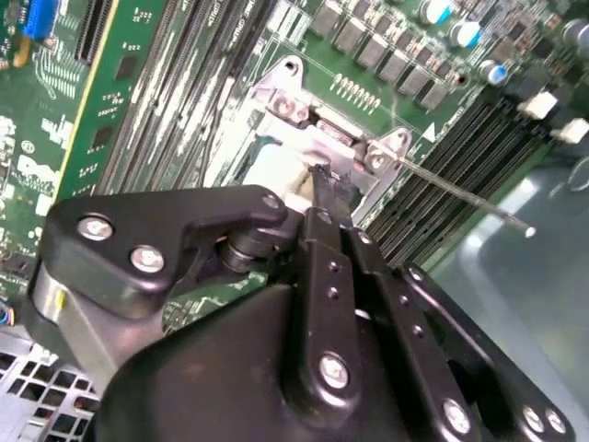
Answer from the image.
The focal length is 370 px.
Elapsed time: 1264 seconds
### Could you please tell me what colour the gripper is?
The gripper is black.

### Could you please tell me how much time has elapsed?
The elapsed time is 1264 seconds.

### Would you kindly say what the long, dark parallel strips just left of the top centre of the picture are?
They appear to be memory slots.

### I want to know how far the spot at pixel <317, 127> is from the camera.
15.1 cm.

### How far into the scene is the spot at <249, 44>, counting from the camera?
13.7 cm.

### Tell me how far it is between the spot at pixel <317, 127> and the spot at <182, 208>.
8.1 cm.

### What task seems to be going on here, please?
Working on a computer's processor socket

